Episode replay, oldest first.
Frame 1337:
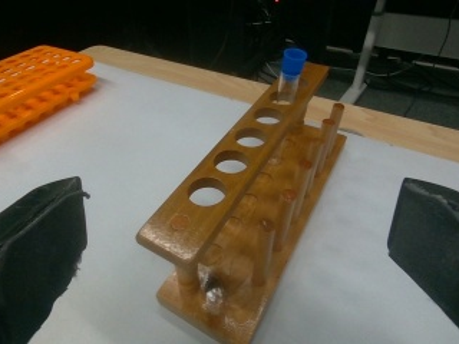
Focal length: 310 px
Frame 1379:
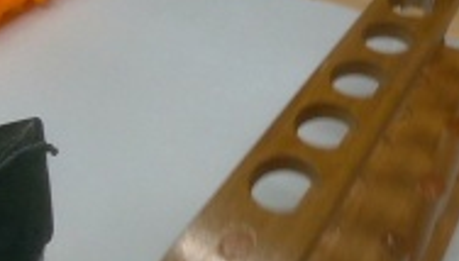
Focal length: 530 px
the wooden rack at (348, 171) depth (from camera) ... 17.0 centimeters.
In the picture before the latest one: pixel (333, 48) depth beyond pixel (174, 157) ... 173.8 centimeters.
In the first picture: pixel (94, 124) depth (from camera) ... 38.6 centimeters.
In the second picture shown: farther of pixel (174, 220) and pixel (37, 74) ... Pixel (37, 74).
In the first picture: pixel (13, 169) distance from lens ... 32.2 centimeters.
